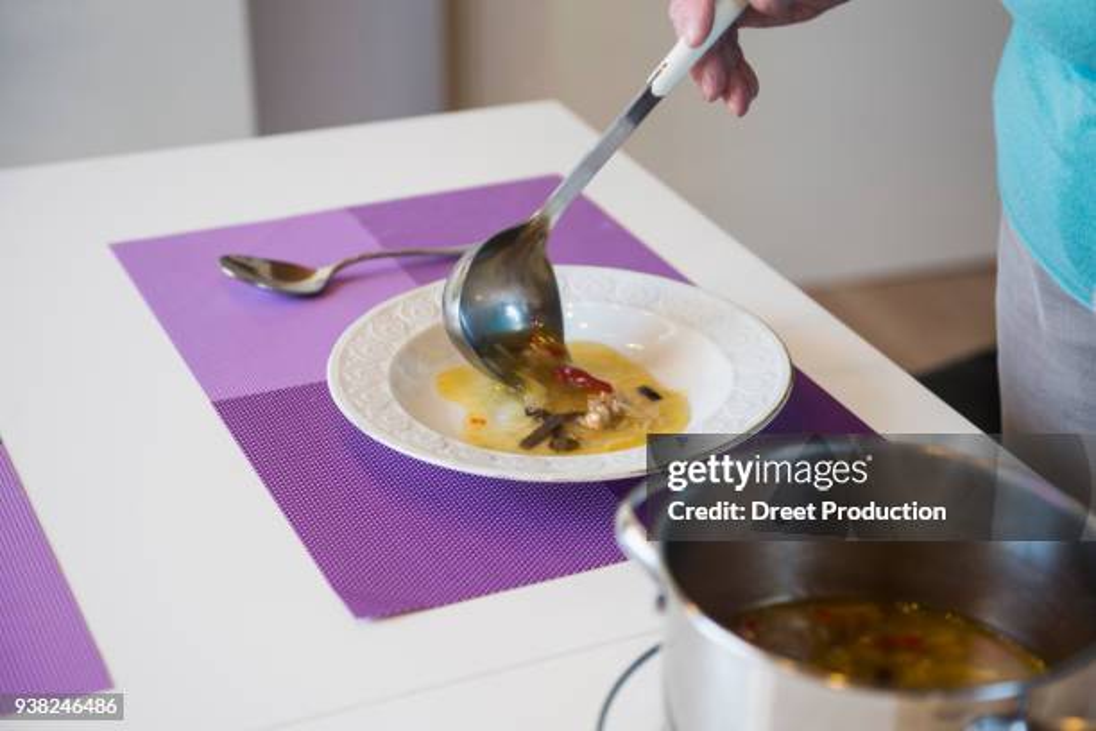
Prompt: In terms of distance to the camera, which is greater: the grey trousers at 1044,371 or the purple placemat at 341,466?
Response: the grey trousers

